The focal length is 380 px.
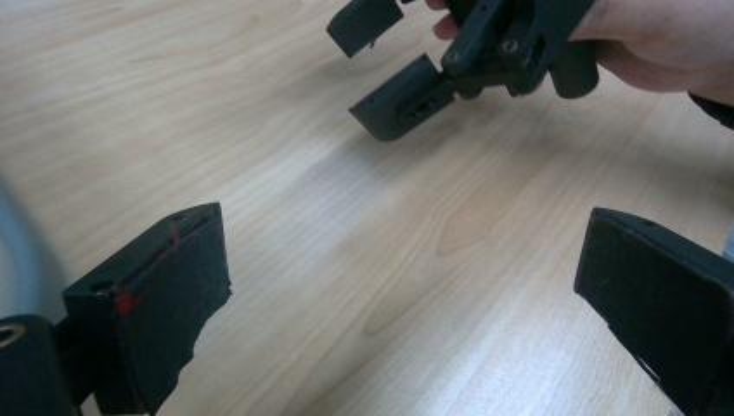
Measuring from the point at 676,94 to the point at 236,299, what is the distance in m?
0.392

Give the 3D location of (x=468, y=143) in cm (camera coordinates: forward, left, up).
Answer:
(25.0, -6.7, 4.4)

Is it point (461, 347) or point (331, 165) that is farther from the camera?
point (331, 165)

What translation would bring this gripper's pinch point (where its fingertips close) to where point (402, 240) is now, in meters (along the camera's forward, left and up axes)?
(0.088, -0.009, -0.009)

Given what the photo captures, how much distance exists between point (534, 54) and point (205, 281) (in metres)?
0.139

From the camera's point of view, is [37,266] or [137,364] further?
[37,266]

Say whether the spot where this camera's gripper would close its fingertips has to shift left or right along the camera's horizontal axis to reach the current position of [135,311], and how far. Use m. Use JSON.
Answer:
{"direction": "left", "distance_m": 0.047}

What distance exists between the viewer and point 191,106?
0.751ft

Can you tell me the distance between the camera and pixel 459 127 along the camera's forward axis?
0.845ft

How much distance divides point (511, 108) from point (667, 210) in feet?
0.404

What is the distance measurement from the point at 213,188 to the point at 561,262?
0.643ft

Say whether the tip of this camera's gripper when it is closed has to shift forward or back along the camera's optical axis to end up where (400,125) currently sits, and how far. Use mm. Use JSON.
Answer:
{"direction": "forward", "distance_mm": 51}

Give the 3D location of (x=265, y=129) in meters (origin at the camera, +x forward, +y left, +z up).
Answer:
(0.229, 0.062, 0.048)

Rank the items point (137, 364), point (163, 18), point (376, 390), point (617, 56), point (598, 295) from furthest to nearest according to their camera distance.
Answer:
point (163, 18), point (617, 56), point (376, 390), point (598, 295), point (137, 364)

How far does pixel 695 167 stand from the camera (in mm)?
277

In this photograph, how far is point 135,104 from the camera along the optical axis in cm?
22.3

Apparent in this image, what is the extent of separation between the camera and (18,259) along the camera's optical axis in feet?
0.533

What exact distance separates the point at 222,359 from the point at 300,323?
3.5cm

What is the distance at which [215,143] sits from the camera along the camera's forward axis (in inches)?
8.53

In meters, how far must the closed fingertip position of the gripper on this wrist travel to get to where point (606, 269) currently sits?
0.054

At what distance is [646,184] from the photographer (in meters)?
0.258

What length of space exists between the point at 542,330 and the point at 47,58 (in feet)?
1.076

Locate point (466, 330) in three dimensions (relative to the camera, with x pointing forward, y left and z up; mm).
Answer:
(180, -48, -58)

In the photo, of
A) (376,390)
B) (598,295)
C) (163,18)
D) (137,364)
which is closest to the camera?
(137,364)

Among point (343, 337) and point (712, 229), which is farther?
point (712, 229)

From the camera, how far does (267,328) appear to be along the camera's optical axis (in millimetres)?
166

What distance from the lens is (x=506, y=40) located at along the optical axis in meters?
0.138
